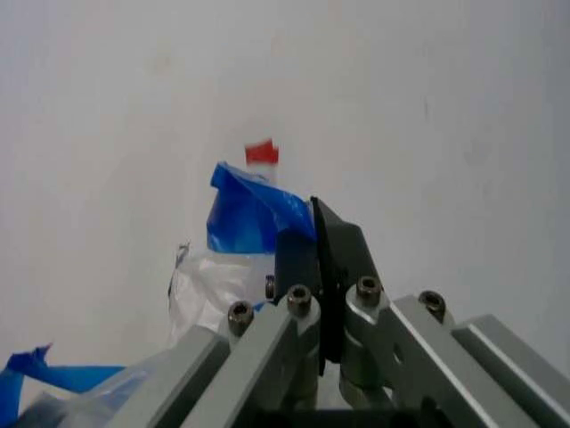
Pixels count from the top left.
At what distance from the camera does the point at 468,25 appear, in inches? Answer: Its depth is about 16.1 inches.
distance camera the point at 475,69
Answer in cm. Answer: About 40.7 centimetres.
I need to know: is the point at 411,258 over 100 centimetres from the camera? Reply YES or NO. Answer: NO
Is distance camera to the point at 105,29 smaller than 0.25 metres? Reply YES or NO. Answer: NO
